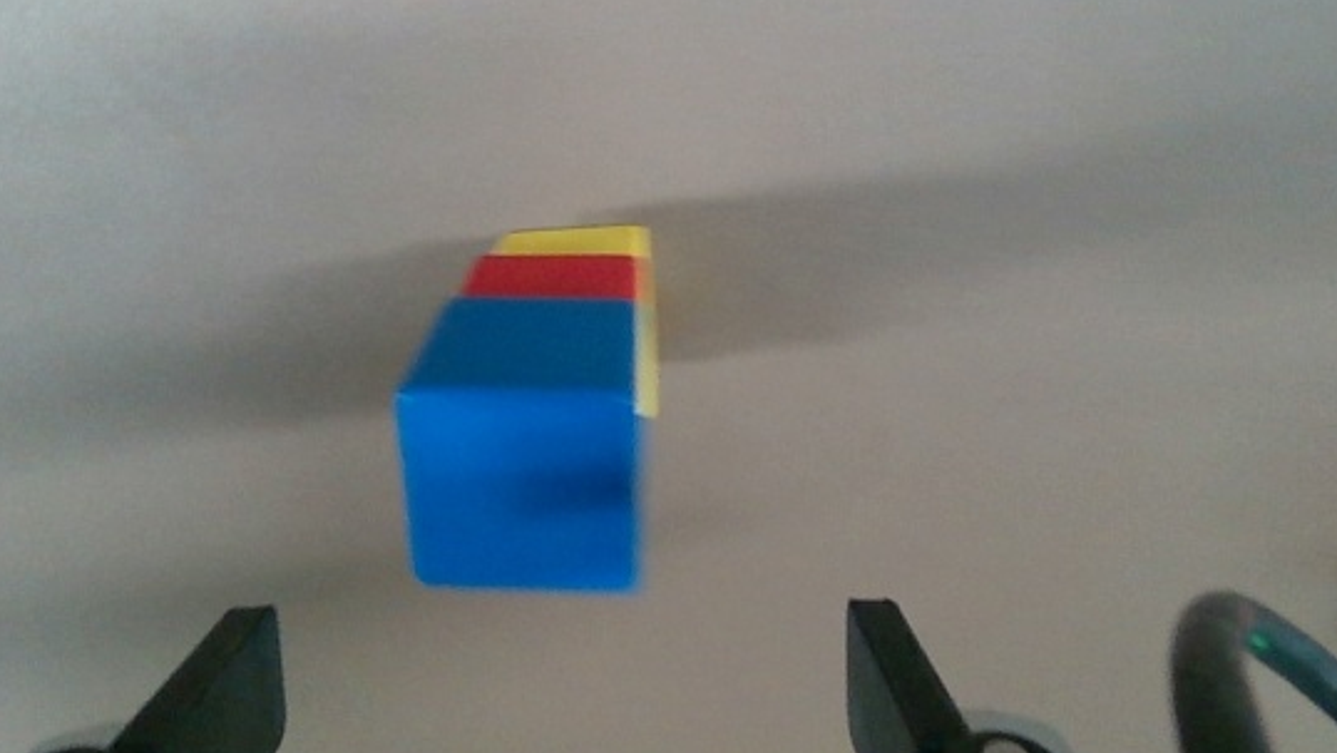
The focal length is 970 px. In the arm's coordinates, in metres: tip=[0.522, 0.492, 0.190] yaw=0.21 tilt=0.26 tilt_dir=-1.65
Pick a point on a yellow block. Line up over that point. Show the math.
Yellow block: at (575, 239)
Going straight down, the gripper lands at: (584, 503)
Error right in the picture ≈ -0.017 m
Error up in the picture ≈ 0.008 m
Picture right, in the arm's axes = (cos(yaw), sin(yaw)) = (cos(0.21), sin(0.21)) = (0.978, 0.208)
Picture up, in the arm's axes = (-sin(yaw), cos(yaw)) = (-0.208, 0.978)
Move = error right × picture right + error up × picture up = -0.017 × (0.978, 0.208) + 0.008 × (-0.208, 0.978) = (-0.018, 0.004) m
New position = tip + move = (0.522, 0.492) + (-0.018, 0.004) = (0.504, 0.496) m
Distance to move = √((-0.018)² + 0.004²) = 0.018 m
Lined up already (within 0.02 m)? 0.018 < 0.02, so yes
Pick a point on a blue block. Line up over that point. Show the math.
Blue block: at (518, 423)
Going straight down, the gripper lands at: (584, 503)
Error right in the picture ≈ -0.013 m
Error up in the picture ≈ 0.018 m
Picture right, in the arm's axes = (cos(yaw), sin(yaw)) = (cos(0.21), sin(0.21)) = (0.978, 0.208)
Picture up, in the arm's axes = (-sin(yaw), cos(yaw)) = (-0.208, 0.978)
Move = error right × picture right + error up × picture up = -0.013 × (0.978, 0.208) + 0.018 × (-0.208, 0.978) = (-0.016, 0.015) m
New position = tip + move = (0.522, 0.492) + (-0.016, 0.015) = (0.506, 0.507) m
Distance to move = √((-0.016)² + 0.015²) = 0.022 m
Lined up already (within 0.02 m)? 0.022 ≥ 0.02, so no
